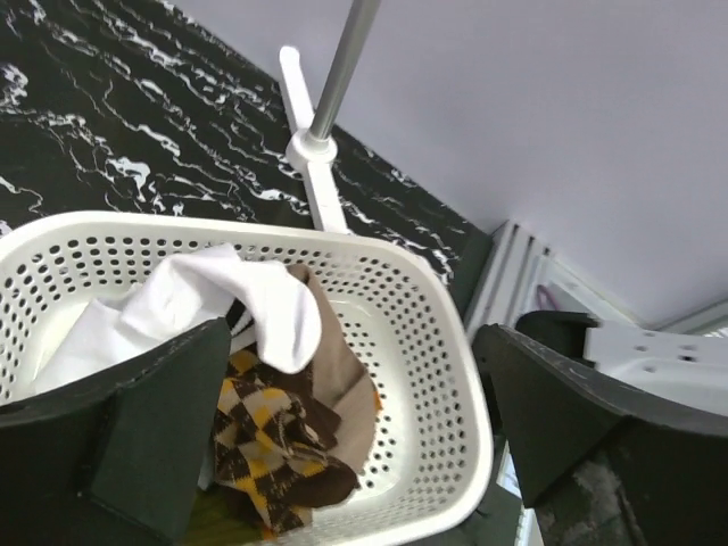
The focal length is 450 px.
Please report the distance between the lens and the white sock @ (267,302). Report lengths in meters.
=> About 0.296 m from the camera.
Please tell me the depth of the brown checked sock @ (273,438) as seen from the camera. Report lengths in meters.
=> It's about 0.252 m away.
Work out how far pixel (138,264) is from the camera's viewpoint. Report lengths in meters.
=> Approximately 0.350 m.
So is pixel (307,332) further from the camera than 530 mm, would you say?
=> no
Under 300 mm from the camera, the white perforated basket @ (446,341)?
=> no
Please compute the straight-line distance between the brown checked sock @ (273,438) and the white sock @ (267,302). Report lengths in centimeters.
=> The distance is about 8.8 cm.
